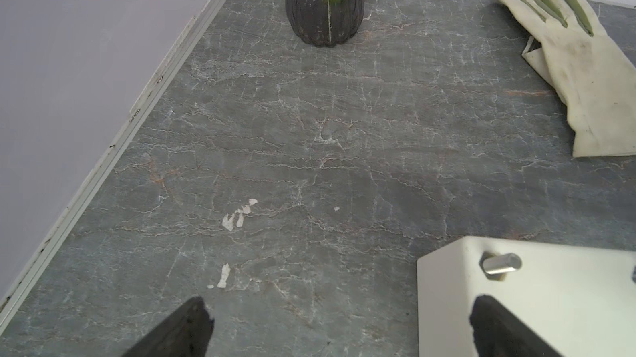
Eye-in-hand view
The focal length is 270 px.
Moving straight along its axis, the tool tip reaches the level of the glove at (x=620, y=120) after 23 cm.
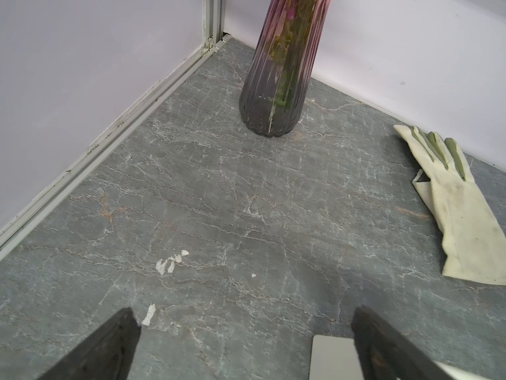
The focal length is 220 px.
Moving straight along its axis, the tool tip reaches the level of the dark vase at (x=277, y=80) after 27 cm.
